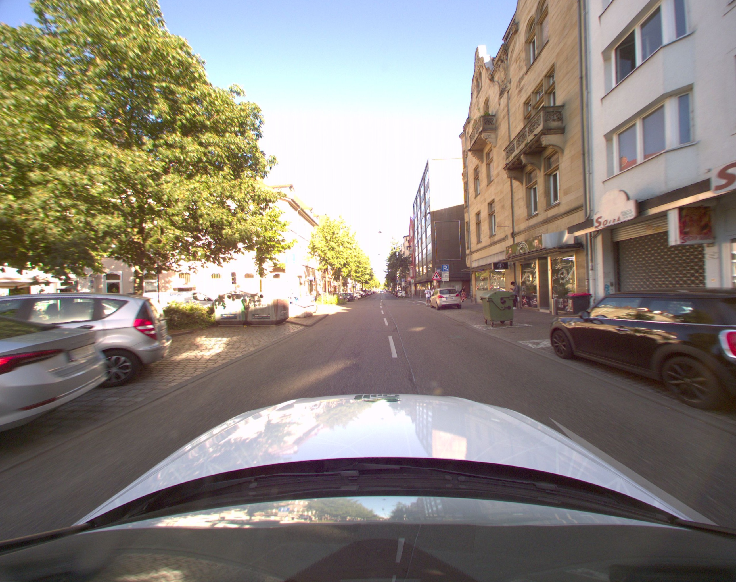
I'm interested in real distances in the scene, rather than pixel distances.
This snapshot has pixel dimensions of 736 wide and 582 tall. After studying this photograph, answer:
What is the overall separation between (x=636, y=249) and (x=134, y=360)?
15.1 meters

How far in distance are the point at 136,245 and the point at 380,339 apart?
9.81 metres

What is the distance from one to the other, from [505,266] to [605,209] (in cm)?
895

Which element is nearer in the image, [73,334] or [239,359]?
[73,334]

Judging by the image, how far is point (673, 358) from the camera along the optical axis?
360 cm

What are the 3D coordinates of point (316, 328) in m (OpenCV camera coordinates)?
(-2.42, 1.63, 11.70)

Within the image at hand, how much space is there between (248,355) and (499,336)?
736 centimetres

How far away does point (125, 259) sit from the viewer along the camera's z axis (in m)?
10.5

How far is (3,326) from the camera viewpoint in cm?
283

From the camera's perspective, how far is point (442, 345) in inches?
296

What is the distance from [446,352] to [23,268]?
11.1 metres

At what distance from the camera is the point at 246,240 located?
9.40m

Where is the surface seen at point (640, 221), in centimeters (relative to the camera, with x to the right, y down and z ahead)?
(882, -220, 910)

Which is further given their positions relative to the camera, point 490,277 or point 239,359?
point 490,277

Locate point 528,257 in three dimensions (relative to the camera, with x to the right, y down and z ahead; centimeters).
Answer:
(814, -168, 1447)

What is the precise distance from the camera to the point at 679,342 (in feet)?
11.5

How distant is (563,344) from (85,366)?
313 inches

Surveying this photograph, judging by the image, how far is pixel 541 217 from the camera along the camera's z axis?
1410 centimetres

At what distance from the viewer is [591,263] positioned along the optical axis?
10.7 meters

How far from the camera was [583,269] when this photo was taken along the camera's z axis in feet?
36.9

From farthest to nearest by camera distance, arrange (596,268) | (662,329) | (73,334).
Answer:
1. (596,268)
2. (662,329)
3. (73,334)

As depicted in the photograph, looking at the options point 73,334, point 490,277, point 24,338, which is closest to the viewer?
point 24,338

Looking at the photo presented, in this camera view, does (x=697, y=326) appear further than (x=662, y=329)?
No
